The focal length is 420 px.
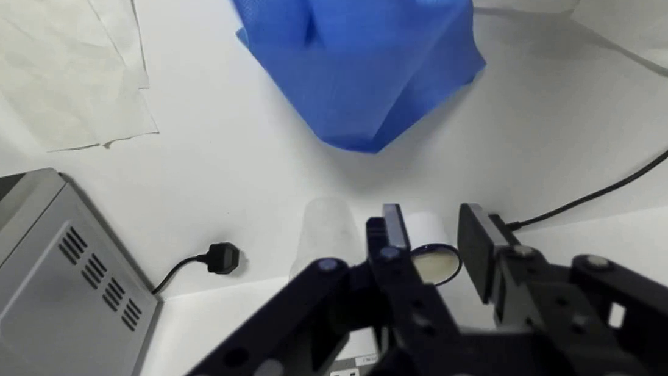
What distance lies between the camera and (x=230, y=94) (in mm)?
510

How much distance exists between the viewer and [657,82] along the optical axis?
519 mm

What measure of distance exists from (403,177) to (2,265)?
0.48 m

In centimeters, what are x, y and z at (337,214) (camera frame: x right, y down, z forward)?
(0.6, 3.8, 59.5)

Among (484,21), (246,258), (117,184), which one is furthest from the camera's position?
(246,258)

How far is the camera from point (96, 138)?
1.769ft

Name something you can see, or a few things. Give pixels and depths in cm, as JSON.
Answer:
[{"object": "counter", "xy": [209, 165], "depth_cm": 57.1}, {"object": "mug", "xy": [435, 265], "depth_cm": 61.1}]

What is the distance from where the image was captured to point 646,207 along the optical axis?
65.5cm

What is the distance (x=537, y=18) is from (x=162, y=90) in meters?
0.44

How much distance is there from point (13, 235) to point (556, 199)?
0.71 meters

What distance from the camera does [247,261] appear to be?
687 millimetres

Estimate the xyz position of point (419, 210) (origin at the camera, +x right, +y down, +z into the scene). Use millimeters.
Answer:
(131, 34, 634)

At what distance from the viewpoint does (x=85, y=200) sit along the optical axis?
0.60 m

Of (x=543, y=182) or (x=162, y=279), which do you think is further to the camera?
(x=162, y=279)

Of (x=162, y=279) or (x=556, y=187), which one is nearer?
(x=556, y=187)

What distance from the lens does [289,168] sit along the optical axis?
578 millimetres

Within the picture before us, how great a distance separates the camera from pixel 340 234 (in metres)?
0.56
